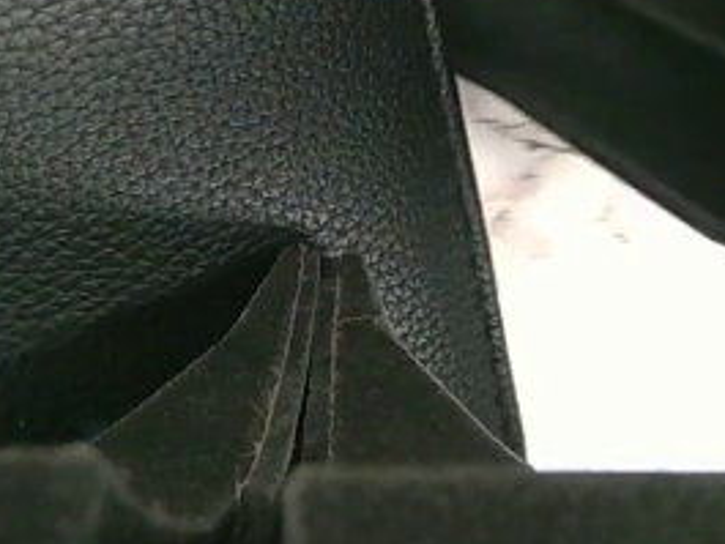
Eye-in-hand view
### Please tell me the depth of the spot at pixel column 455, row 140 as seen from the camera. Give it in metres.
0.170

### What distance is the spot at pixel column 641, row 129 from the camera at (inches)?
6.0

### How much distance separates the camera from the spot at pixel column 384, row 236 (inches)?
6.5

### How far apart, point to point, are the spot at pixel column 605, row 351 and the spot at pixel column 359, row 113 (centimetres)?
8.9

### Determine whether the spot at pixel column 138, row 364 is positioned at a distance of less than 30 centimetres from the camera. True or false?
True

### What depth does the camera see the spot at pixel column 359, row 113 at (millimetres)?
159

